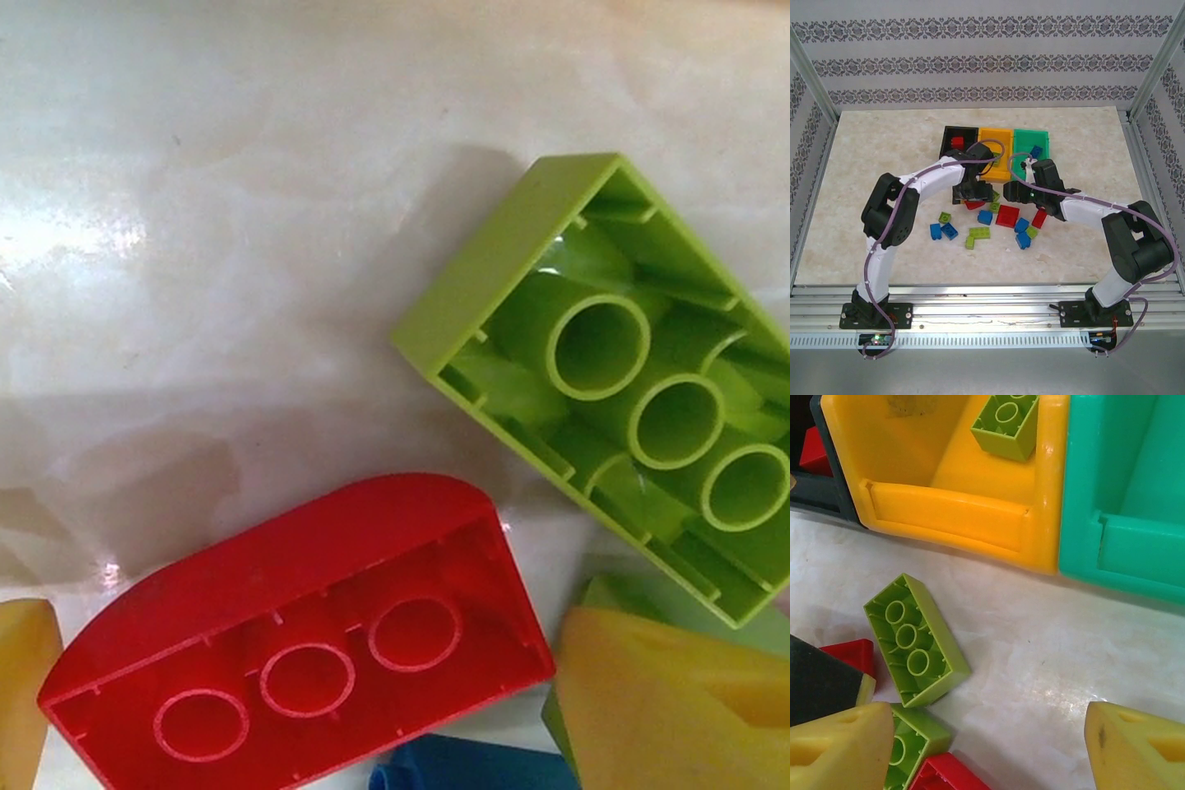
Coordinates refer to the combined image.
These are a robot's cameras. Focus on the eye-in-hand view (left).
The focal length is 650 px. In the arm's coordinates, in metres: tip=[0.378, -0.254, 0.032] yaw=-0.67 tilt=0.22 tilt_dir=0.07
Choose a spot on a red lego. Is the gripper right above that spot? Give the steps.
Red lego: at (315, 634)
Going straight down, the gripper lands at: (308, 636)
Offset right in the image: about -0.002 m
Offset up in the image: about 0.009 m
Image right, in the arm's axes = (cos(yaw), sin(yaw)) = (cos(-0.67), sin(-0.67)) = (0.784, -0.621)
Image up, in the arm's axes = (-sin(yaw), cos(yaw)) = (0.621, 0.784)
Move = offset right * image right + offset up * image up = -0.002 * (0.784, -0.621) + 0.009 * (0.621, 0.784) = (0.004, 0.008) m
Goal = tip + move = (0.378, -0.254) + (0.004, 0.008) = (0.382, -0.246) m
Distance to move = sqrt(0.004^2 + 0.008^2) = 0.009 m
Lined up (within 0.02 m)? 0.009 < 0.02, so yes
